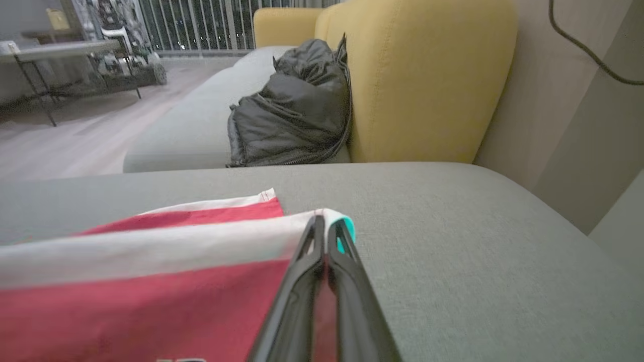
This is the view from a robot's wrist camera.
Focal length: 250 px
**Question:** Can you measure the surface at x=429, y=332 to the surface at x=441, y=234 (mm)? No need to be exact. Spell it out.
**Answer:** one hundred twenty-seven millimetres

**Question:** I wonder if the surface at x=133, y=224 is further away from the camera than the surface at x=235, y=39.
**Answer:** no

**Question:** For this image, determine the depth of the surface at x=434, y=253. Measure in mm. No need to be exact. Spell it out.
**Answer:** two hundred seventy-nine millimetres

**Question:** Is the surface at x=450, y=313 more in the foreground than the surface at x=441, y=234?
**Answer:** yes

